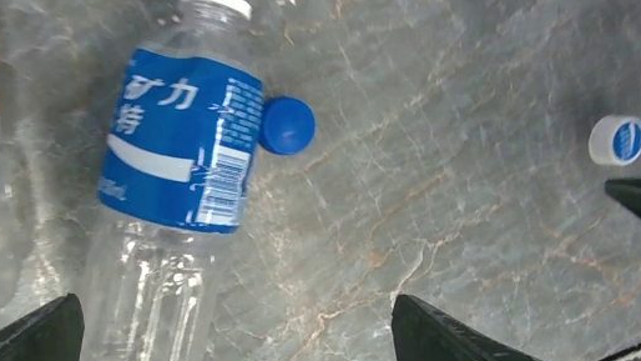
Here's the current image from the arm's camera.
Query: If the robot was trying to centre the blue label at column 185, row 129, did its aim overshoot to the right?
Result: yes
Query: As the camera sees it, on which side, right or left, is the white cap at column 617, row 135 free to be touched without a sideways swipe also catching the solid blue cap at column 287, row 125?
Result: right
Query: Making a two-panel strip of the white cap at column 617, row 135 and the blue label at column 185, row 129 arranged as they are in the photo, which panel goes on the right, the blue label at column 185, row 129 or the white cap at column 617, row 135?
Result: the white cap
